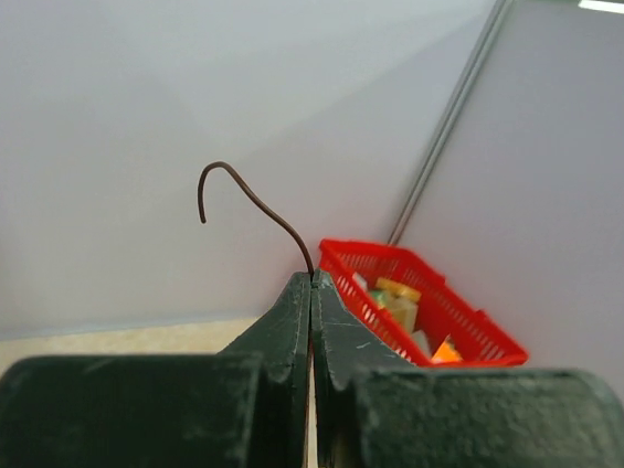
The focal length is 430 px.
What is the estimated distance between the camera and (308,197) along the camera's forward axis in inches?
39.86

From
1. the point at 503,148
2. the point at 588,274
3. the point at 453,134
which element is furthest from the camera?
the point at 453,134

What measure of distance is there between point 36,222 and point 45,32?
0.304 m

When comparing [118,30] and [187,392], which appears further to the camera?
[118,30]

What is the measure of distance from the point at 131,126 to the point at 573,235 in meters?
0.870

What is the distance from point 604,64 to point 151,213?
3.080 feet

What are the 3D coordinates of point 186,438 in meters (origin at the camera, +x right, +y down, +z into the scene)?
(-0.009, 0.014, 0.031)

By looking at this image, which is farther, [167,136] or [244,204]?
[244,204]

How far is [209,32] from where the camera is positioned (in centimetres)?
70.3

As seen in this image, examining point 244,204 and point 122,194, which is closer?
point 122,194

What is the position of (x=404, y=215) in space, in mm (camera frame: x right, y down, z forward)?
(262, -52, 1225)

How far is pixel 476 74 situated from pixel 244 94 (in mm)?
624

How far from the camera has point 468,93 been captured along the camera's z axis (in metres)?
1.093

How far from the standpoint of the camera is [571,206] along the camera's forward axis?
34.68 inches

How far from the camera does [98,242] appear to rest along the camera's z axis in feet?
2.596

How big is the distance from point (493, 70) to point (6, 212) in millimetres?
1066

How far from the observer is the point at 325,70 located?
0.861 metres

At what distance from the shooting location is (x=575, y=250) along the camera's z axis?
0.870m

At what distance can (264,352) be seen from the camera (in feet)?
0.264

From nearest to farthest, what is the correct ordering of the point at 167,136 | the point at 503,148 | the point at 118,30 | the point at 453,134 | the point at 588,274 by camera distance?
1. the point at 118,30
2. the point at 167,136
3. the point at 588,274
4. the point at 503,148
5. the point at 453,134

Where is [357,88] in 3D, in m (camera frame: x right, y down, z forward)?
(0.098, -0.314, 0.927)

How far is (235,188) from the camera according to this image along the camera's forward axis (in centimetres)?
89.2

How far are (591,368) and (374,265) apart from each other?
1.784 ft
